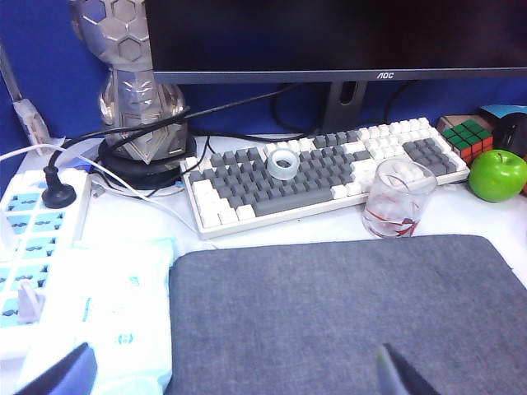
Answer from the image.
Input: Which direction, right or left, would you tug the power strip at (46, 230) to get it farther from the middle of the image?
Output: left
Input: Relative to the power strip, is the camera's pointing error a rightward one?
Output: yes
